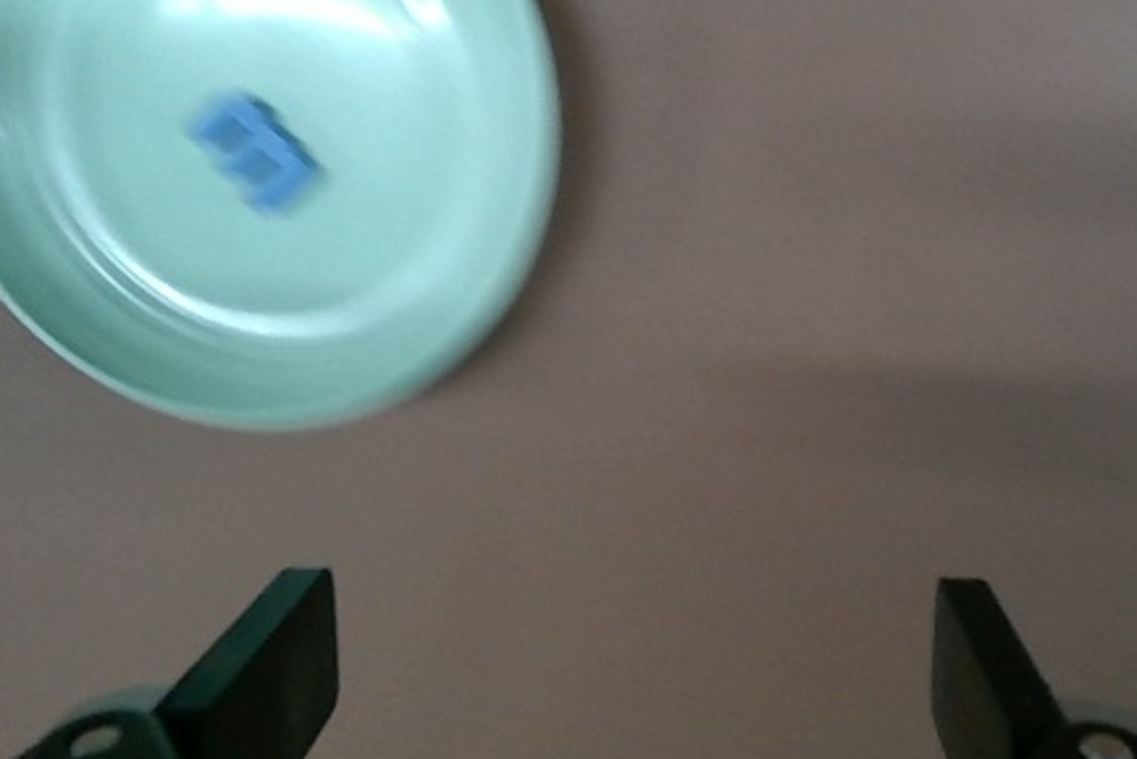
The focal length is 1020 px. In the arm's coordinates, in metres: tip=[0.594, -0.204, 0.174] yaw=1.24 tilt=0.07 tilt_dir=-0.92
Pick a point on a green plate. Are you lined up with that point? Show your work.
Green plate: at (235, 101)
Spot straight below the gripper: (693, 347)
Error right in the image ≈ -0.144 m
Error up in the image ≈ 0.085 m
Image right, in the arm's axes = (cos(yaw), sin(yaw)) = (cos(1.24), sin(1.24)) = (0.325, 0.946)
Image up, in the arm's axes = (-sin(yaw), cos(yaw)) = (-0.946, 0.325)
Move = error right × image right + error up × image up = -0.144 × (0.325, 0.946) + 0.085 × (-0.946, 0.325) = (-0.127, -0.109) m
Goal = tip + move = (0.594, -0.204) + (-0.127, -0.109) = (0.467, -0.313) m
Distance to move = √((-0.127)² + (-0.109)²) = 0.167 m
Lined up (within 0.02 m)? 0.167 ≥ 0.02, so no
